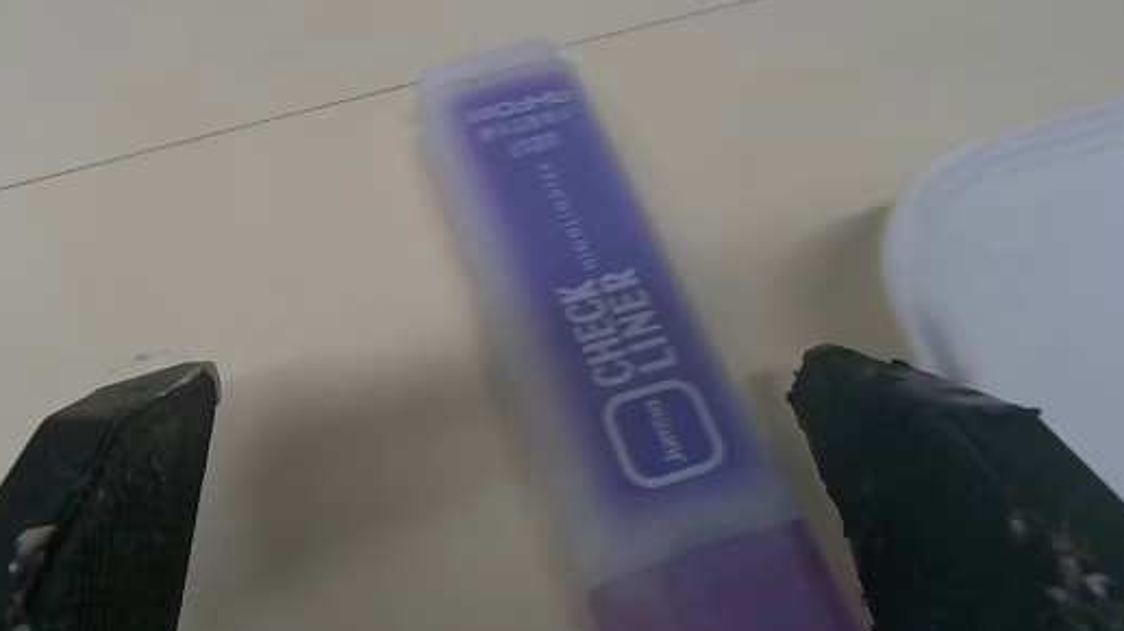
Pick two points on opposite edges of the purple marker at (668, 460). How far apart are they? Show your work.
Real size ~ 2.5 cm
Edge pixels: (566, 510), (746, 424)
Apparent size = sqrt((746 - 566)**2 + (510 - 424)**2) = 199 px
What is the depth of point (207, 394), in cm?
9.9
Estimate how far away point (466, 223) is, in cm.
13.8
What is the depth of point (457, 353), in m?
0.13
